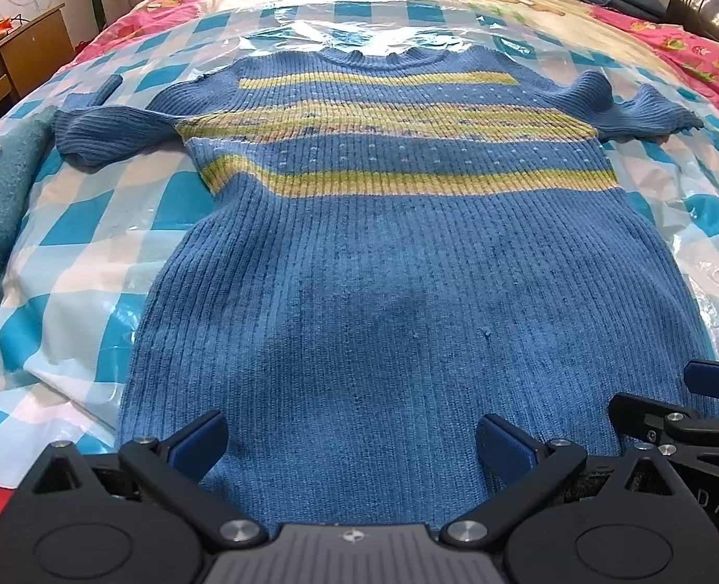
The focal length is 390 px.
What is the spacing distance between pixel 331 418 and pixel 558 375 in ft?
0.352

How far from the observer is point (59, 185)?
275 millimetres

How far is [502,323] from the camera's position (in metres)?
0.183

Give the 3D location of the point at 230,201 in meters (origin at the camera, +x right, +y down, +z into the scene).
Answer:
(-0.078, -0.057, 0.224)

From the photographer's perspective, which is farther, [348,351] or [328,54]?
[328,54]

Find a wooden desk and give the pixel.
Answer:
(12,64)

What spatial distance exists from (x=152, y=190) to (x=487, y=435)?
26.4 centimetres

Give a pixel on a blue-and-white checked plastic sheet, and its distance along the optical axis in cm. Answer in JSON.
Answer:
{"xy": [89, 255], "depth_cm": 21.4}

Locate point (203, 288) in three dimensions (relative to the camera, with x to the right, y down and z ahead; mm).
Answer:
(-79, -3, 186)

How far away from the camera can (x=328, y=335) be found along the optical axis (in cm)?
18.5

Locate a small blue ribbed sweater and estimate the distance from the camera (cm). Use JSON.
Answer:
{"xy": [391, 276], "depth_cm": 19.8}

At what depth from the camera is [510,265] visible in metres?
0.207

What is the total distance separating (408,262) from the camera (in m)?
0.204

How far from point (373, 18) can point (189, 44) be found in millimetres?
273

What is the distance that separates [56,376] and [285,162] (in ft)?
0.657

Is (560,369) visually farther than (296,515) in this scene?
Yes

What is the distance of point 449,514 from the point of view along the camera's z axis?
0.135 m

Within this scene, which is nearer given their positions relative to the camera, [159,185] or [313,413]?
[313,413]

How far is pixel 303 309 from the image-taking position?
7.52 inches

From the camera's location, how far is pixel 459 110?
0.306m
